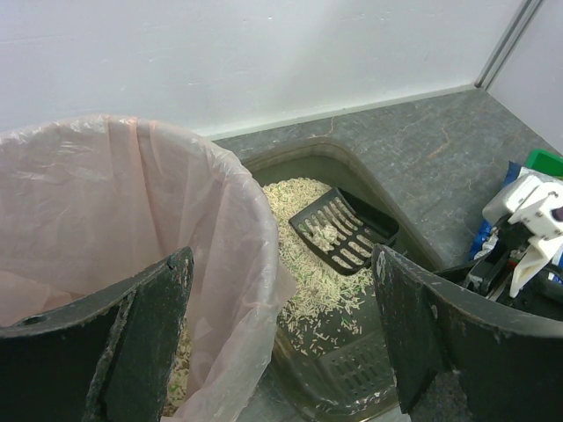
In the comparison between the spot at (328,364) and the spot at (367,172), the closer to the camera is the spot at (328,364).
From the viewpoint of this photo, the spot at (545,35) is 29 inches away.
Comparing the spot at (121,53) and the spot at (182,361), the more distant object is the spot at (121,53).
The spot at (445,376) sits 3 inches from the camera.
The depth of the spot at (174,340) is 5 inches.
